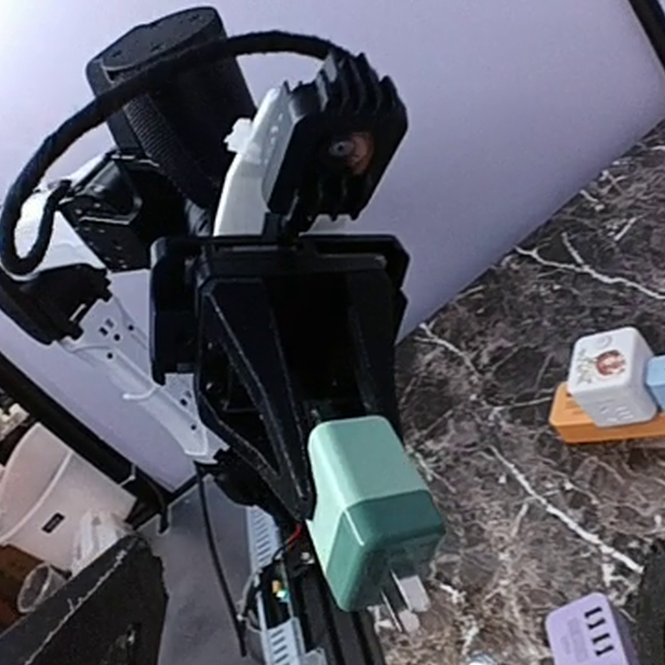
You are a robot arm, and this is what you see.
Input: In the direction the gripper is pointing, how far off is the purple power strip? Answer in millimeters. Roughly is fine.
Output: 158 mm
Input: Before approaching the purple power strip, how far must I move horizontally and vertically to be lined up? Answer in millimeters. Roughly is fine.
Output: 126 mm to the right, then 298 mm down
